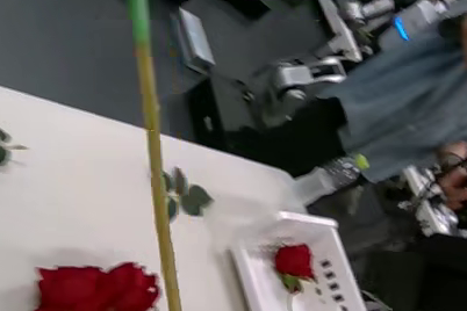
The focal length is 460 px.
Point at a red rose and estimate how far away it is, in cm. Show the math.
Pixel: (297, 264)
Edge pixels: (276, 270), (312, 266)
Apparent size = sqrt((312 - 276)^2 + (270 - 266)^2) = 36 px
True size: about 7.0 cm
Distance = focal length * true size / apparent size = 460 * 7.0 / 36 = 89.4 cm
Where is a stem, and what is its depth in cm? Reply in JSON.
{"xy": [289, 296], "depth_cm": 91.7}
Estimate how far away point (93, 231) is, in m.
0.61
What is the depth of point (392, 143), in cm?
155.7
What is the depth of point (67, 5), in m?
2.08
